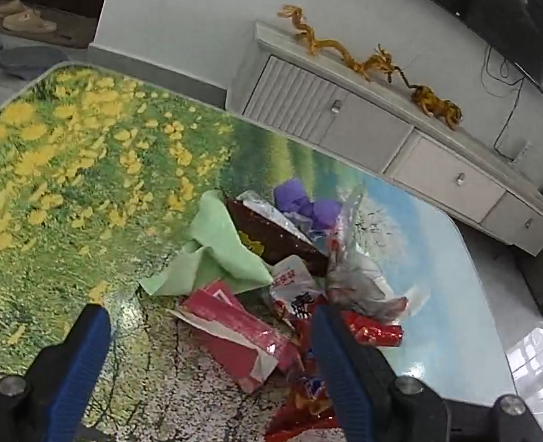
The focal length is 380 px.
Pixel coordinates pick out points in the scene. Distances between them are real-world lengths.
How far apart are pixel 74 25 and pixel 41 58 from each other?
0.654 metres

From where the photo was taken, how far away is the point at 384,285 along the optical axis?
0.989 ft

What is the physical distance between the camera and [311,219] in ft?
1.070

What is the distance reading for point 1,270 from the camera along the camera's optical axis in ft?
0.611

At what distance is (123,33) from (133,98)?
1189 mm

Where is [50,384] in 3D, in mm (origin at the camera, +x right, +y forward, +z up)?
(-48, 70, -38)

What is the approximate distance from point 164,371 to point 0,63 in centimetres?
134.8

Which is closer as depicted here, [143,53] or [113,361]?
[113,361]

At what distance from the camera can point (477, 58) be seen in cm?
140.7

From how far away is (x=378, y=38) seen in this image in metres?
1.351

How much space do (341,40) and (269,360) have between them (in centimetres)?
142.6

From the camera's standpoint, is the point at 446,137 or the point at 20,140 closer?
the point at 20,140

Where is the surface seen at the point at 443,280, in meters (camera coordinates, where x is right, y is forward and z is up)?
(0.199, 0.405, -0.068)

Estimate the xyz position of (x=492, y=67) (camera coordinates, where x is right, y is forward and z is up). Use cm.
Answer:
(103.7, 143.2, 66.9)

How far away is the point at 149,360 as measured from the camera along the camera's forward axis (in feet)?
0.649

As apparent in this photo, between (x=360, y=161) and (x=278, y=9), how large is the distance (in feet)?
2.111

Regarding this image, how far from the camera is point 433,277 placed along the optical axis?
0.400m

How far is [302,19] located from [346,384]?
1.317m

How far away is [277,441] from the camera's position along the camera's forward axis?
19.1cm

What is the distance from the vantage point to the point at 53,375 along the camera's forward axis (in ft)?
0.238

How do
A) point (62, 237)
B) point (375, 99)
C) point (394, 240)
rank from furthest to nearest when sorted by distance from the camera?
point (375, 99), point (394, 240), point (62, 237)

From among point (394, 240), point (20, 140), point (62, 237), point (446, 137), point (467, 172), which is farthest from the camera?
point (467, 172)
